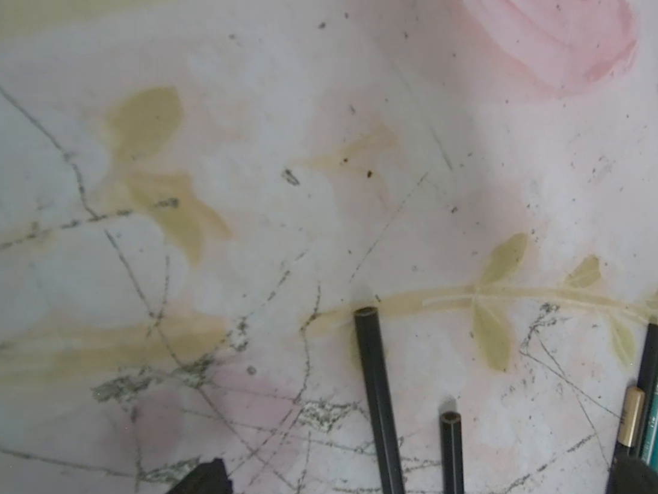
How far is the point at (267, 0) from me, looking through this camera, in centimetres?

Around 11.1 centimetres.

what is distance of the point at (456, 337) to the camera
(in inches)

5.3 inches.

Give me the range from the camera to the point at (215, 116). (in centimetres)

Approximately 11.0 centimetres.

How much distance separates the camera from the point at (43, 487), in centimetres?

10.7 centimetres from the camera.

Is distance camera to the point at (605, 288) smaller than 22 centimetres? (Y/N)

Y

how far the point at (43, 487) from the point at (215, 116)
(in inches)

3.5 inches

